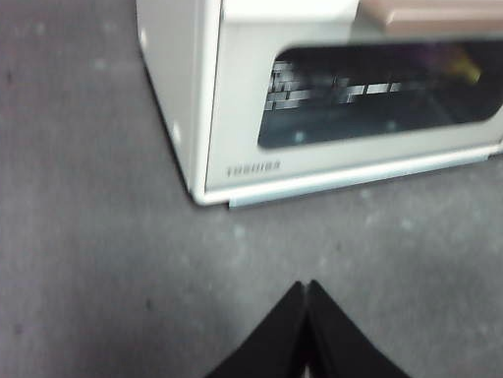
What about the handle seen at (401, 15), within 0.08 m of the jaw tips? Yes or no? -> no
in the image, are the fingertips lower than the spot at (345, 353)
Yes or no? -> no
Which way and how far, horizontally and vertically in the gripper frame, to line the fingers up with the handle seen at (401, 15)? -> 0.045 m right; 0.072 m up
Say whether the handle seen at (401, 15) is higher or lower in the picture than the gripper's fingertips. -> higher
